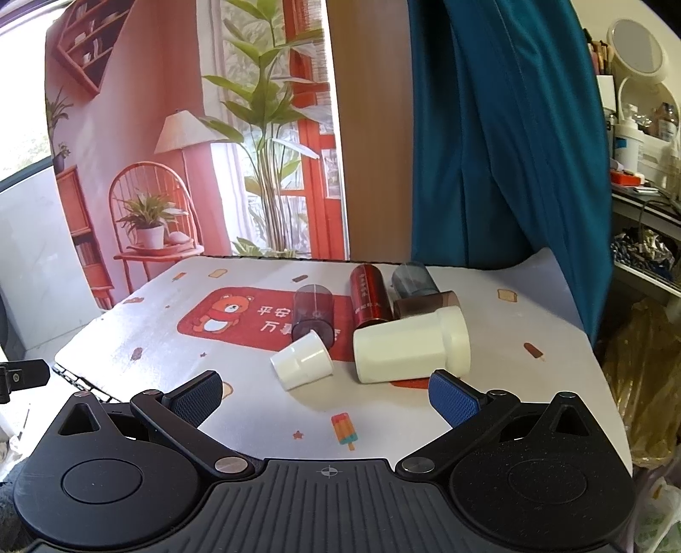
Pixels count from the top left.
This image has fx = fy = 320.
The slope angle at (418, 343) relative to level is 44°.
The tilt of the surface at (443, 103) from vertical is 4°.
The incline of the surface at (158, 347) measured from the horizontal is 0°.
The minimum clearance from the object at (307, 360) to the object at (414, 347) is 0.03 m.
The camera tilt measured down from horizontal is 27°.
